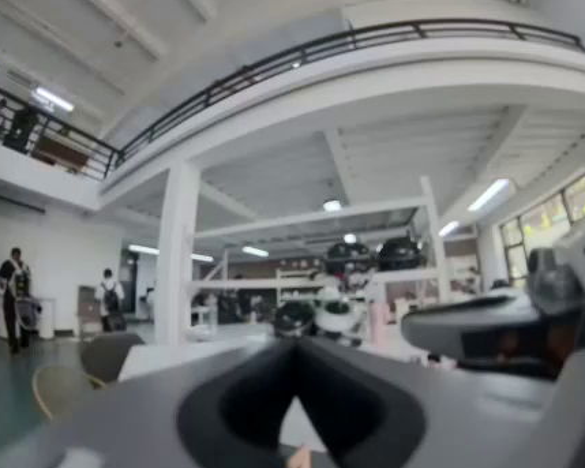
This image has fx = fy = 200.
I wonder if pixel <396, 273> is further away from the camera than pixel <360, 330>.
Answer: no
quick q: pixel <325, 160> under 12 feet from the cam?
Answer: yes
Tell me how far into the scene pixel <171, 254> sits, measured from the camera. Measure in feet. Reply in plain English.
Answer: Depth: 5.2 feet.
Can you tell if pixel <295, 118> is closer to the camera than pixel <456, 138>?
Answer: yes
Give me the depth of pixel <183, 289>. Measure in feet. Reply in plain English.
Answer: Roughly 5.3 feet from the viewpoint.
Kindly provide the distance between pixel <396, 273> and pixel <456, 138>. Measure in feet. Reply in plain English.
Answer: About 6.8 feet, straight-line.
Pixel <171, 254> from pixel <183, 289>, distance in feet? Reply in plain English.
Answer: Around 1.1 feet, point to point.
